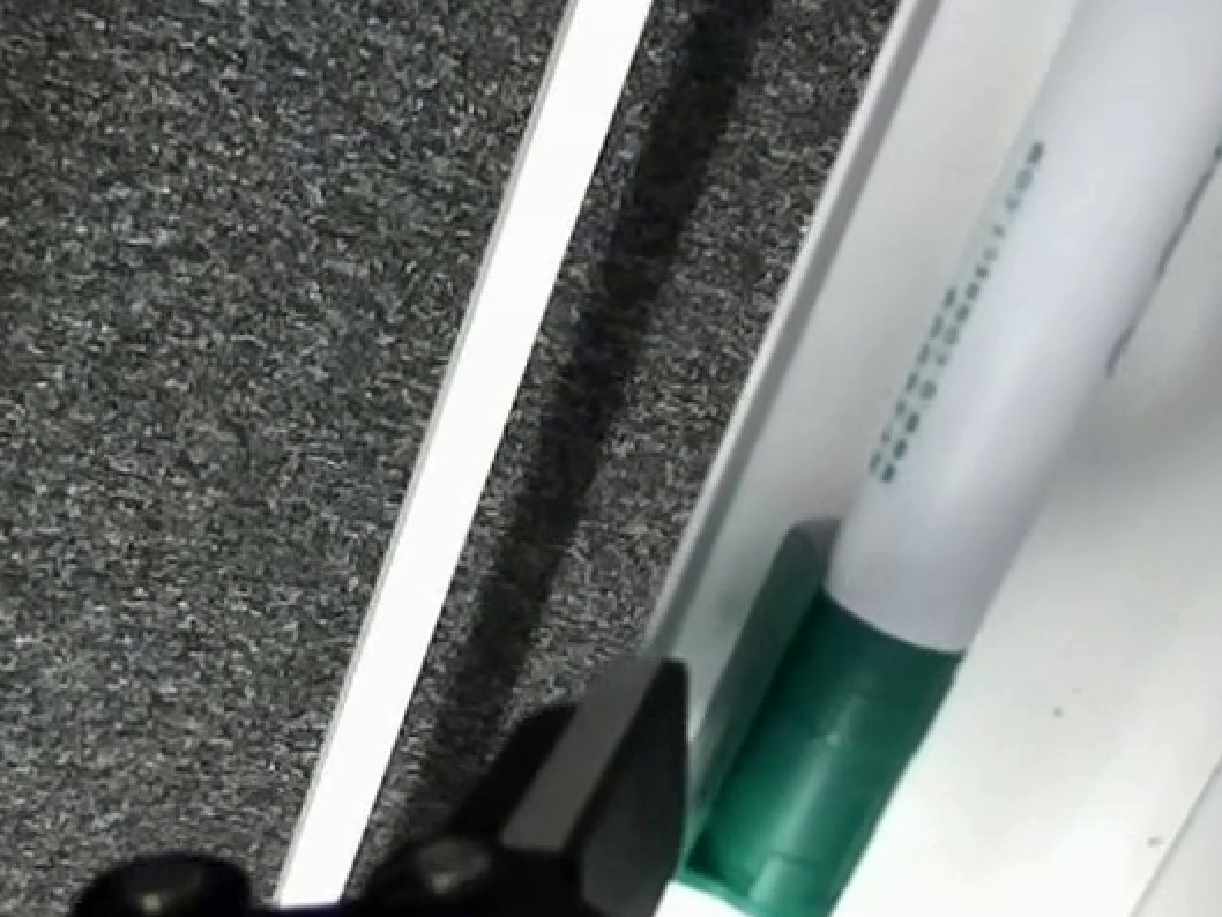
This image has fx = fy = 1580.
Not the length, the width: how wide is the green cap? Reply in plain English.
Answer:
About 16 mm across.
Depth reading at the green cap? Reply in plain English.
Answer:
Depth: 157 mm.
